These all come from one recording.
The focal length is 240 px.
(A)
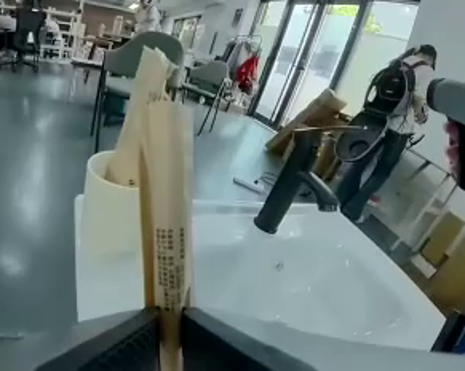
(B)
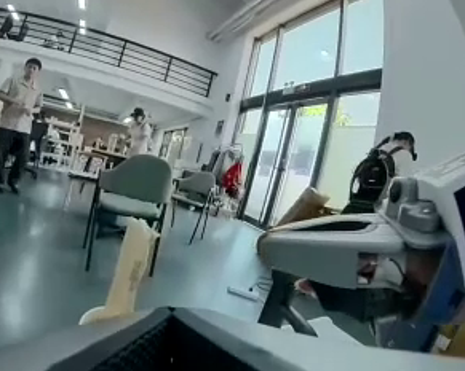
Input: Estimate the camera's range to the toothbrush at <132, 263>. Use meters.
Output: It's 0.25 metres away.
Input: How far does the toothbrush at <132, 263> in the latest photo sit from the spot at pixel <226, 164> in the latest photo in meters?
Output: About 4.76 metres apart.
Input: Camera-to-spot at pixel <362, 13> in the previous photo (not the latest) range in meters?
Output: I'd estimate 2.97 metres.
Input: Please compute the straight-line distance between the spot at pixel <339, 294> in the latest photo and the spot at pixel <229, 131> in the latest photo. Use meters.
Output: 5.75 metres or so.
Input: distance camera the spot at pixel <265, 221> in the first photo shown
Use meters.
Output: About 0.42 metres from the camera.
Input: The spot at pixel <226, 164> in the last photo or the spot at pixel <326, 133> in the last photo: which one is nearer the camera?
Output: That's the spot at pixel <326, 133> in the last photo.
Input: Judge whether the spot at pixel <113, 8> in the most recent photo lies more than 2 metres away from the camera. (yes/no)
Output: Yes.
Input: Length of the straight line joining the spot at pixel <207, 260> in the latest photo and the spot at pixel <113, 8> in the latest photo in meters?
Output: It's about 6.51 metres.
